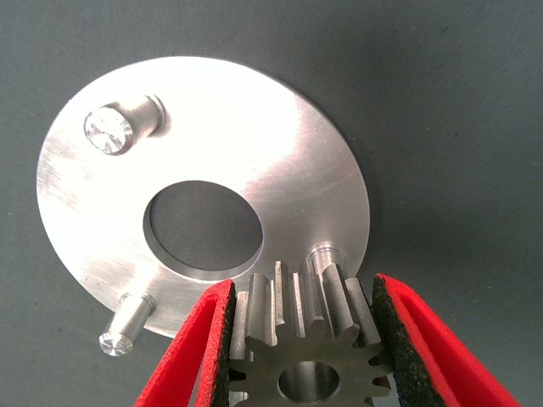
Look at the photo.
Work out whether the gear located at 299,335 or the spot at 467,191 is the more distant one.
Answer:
I'd go with the spot at 467,191.
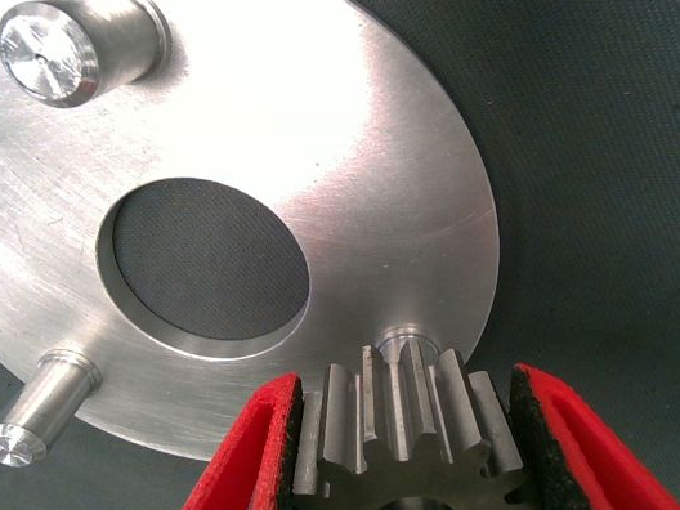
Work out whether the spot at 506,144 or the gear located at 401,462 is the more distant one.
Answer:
I'd go with the spot at 506,144.
